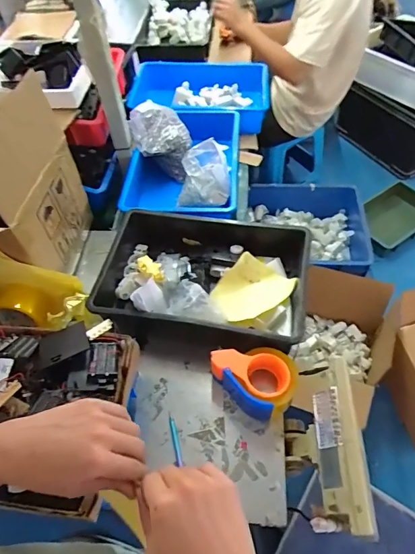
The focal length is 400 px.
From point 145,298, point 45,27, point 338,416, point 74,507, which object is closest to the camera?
point 74,507

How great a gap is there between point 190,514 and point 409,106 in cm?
217.7

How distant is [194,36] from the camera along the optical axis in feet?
5.258

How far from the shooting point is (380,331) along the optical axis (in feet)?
4.589

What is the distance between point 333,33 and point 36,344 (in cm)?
130.9

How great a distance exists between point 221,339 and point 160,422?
19.0 centimetres

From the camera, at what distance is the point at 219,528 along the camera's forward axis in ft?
1.012

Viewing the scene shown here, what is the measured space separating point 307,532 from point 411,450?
0.495 m

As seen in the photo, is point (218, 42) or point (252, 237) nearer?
point (252, 237)

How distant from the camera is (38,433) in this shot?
35.6 cm

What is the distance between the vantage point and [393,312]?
1.382 metres

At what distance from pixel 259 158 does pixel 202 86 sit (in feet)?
1.175

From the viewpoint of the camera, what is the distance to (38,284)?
0.787 metres

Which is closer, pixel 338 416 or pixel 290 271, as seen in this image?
pixel 338 416

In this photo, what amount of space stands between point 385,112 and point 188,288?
1799 millimetres

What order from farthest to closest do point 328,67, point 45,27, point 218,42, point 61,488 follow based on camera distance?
1. point 45,27
2. point 218,42
3. point 328,67
4. point 61,488

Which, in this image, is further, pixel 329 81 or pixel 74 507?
pixel 329 81

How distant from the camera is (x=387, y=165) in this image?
87.04 inches

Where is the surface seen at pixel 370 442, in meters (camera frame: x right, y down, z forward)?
(0.533, 0.540, 1.307)

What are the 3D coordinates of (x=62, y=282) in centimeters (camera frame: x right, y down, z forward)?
(-28.2, 1.0, 78.2)

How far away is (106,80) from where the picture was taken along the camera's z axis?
915mm

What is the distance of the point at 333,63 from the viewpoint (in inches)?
56.01

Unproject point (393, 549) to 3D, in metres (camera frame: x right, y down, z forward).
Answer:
(0.516, 0.758, 1.113)
